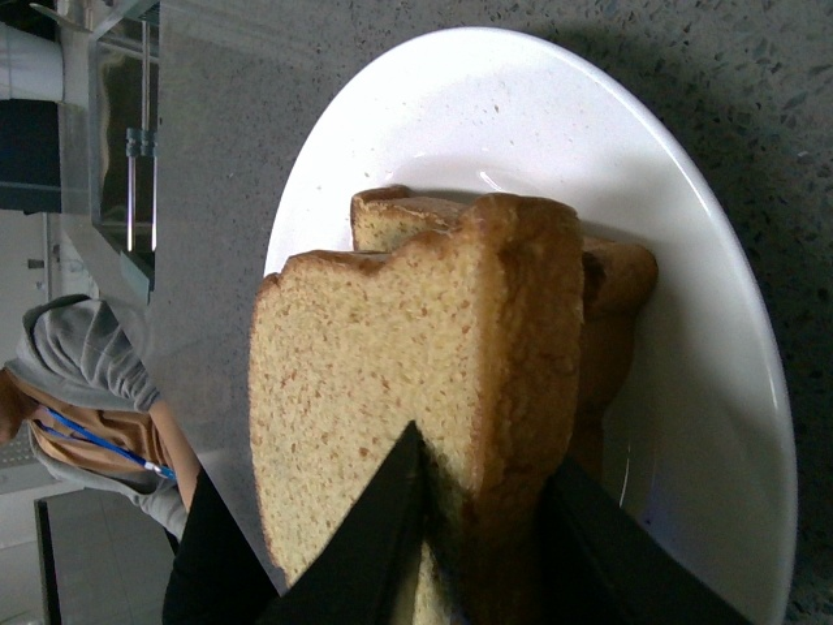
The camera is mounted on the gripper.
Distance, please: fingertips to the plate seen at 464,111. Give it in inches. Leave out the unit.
3.6
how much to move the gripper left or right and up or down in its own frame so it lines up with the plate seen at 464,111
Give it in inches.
right by 0.2; up by 1.9
